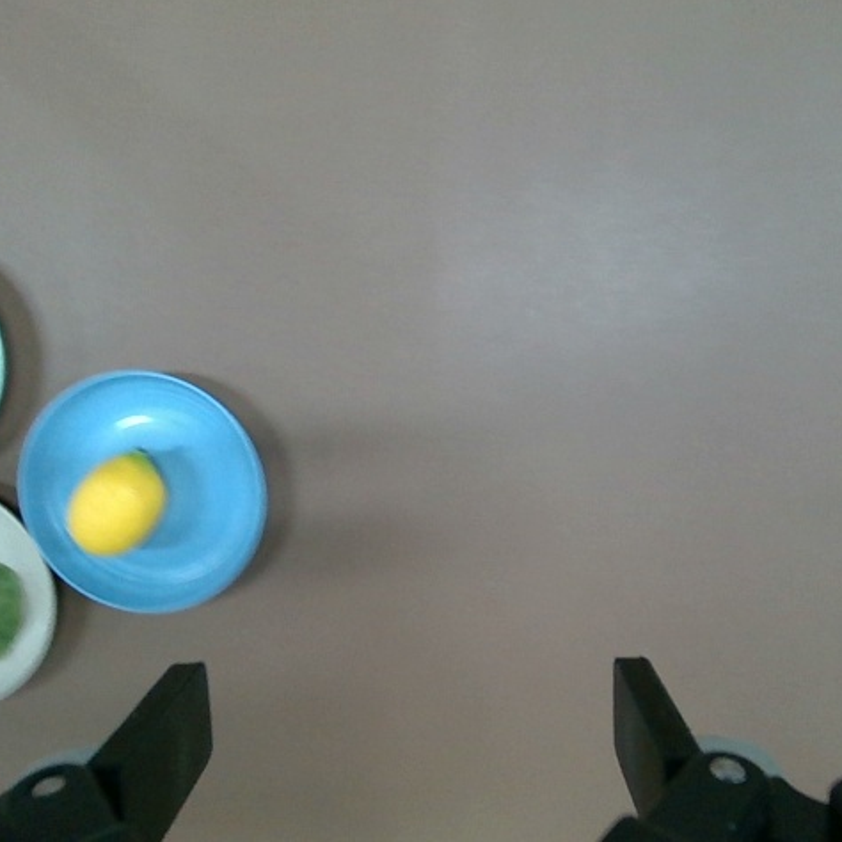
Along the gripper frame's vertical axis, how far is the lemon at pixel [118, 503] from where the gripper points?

down by 44 mm

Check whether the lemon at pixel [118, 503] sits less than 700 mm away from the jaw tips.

yes

